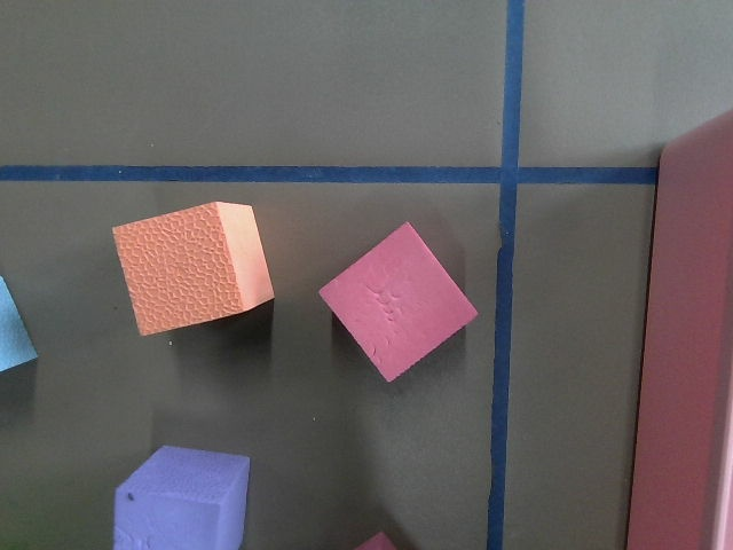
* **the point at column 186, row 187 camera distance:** 33.8cm
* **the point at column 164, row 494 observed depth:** 29.7cm
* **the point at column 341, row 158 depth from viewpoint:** 33.0cm
